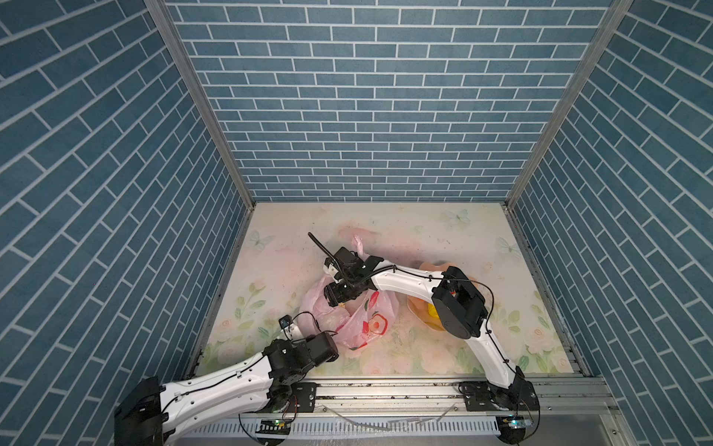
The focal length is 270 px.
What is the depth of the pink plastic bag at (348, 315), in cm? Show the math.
Physical span ≈ 28.3 cm
Edges: (301, 304), (395, 326)
Span in the image = √((395 - 301)² + (326 - 304)²) = 97 px
Depth = focal length × physical span / span in the image = 270 × 28.3 / 97 = 78.8 cm
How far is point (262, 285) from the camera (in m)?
0.972
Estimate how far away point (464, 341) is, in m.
0.570
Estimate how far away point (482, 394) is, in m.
0.756
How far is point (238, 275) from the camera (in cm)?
100.1
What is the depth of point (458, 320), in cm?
54.1
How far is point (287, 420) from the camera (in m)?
0.724
